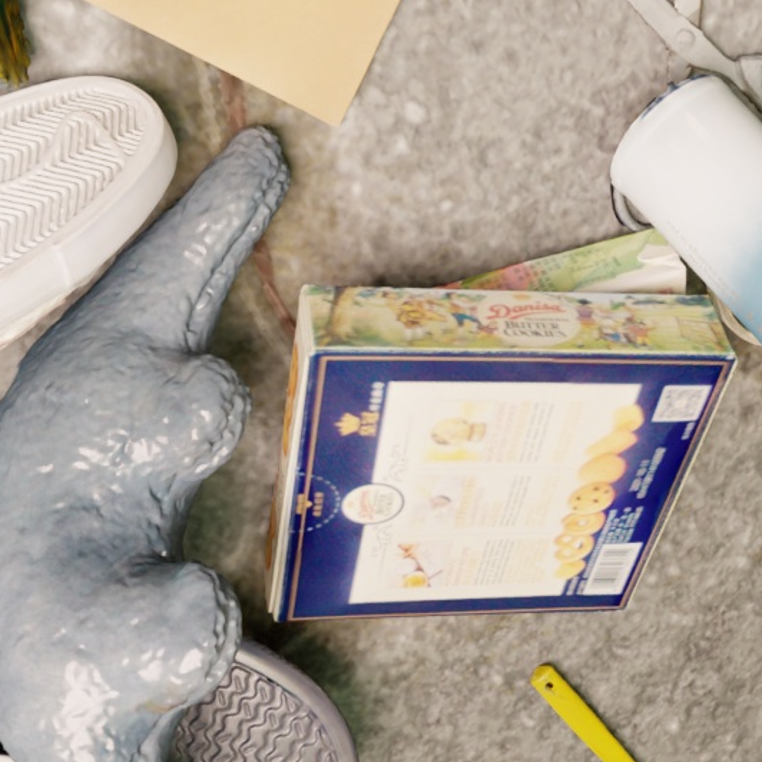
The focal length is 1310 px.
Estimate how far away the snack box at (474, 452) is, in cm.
59.4
